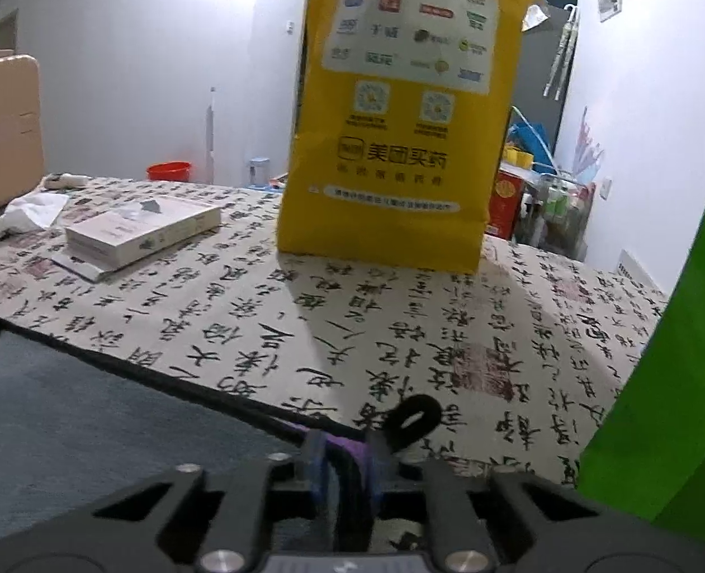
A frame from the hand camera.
farther from camera: the point at <666, 285> or the point at <382, 550>? -> the point at <666, 285>
farther from camera: the point at <463, 19> or the point at <167, 508>? -> the point at <463, 19>
farther from camera: the point at <522, 498> or the point at <312, 140>? -> the point at <312, 140>
What's the z-distance of the point at <260, 60> from the camera? A rough figure will do. -> 247 centimetres
What is the true 3D distance from the point at <260, 60> to the point at <666, 285>? A rough figure will do. -> 263 centimetres
What's the 3D distance the point at <522, 498> to the point at <382, 550>? A rough figure will do. -> 8 centimetres
